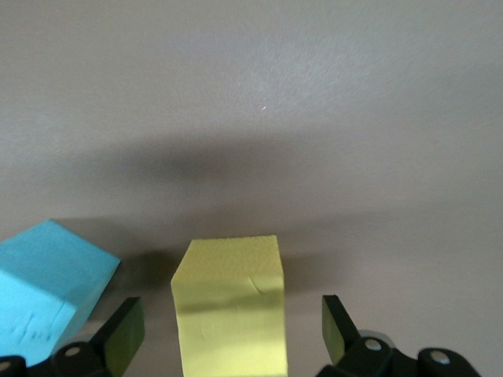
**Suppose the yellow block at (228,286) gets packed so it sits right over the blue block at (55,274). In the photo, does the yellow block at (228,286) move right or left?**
left

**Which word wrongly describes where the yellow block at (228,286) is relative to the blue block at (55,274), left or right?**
left

